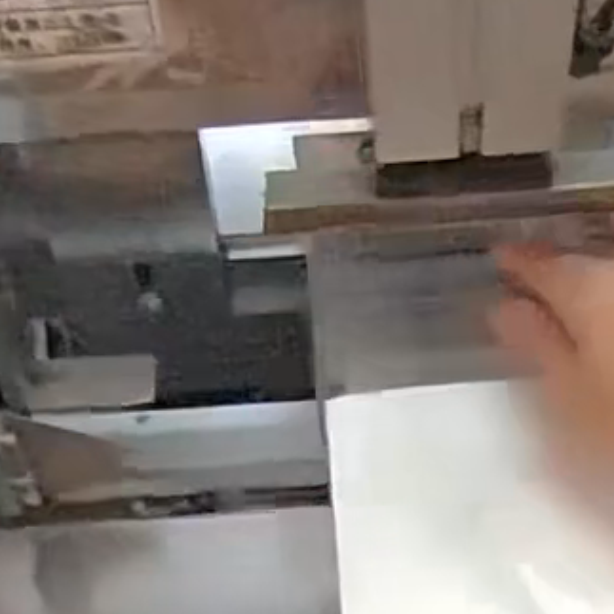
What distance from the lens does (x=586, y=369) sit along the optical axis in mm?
396

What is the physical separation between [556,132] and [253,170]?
0.751ft

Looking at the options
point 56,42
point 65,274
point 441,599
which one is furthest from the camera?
point 65,274

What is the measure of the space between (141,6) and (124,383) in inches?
9.86

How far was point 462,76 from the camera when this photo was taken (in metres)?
0.353

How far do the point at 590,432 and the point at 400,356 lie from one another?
0.469 ft

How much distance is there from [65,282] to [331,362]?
162 millimetres

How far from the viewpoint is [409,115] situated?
364 millimetres

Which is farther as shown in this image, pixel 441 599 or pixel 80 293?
pixel 80 293

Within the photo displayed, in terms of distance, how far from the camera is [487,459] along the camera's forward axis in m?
0.432

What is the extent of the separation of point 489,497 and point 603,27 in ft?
0.581

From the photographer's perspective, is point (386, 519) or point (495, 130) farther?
point (386, 519)

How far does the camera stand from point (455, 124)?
0.365 meters

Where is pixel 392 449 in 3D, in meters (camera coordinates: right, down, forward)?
(0.033, 0.055, 0.444)

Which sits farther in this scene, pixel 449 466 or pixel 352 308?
pixel 352 308

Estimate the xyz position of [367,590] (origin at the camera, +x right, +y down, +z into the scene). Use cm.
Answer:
(2.2, 10.0, 41.1)

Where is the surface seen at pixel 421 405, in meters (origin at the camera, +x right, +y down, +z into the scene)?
(0.045, 0.039, 0.449)

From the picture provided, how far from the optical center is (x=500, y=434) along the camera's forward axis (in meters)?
0.437

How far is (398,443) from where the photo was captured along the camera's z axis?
44.4 cm

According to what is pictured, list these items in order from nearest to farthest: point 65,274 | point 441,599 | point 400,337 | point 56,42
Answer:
point 56,42 < point 441,599 < point 400,337 < point 65,274

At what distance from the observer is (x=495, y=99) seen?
0.360 m

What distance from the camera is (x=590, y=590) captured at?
1.309ft
